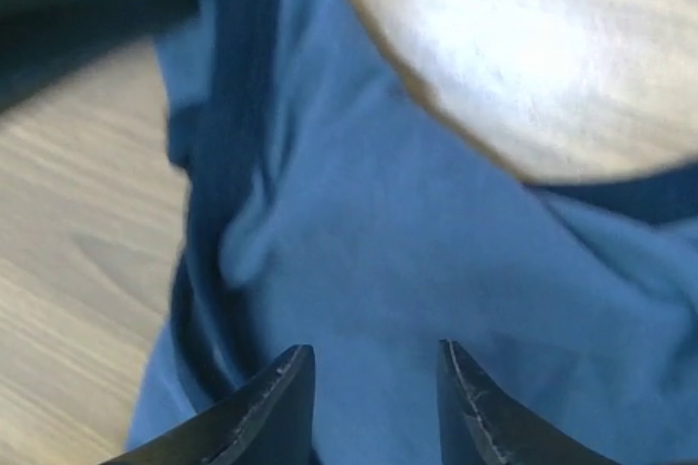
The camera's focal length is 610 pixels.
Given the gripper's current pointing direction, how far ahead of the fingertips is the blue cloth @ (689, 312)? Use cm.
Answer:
1 cm
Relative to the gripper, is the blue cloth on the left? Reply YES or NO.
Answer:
NO
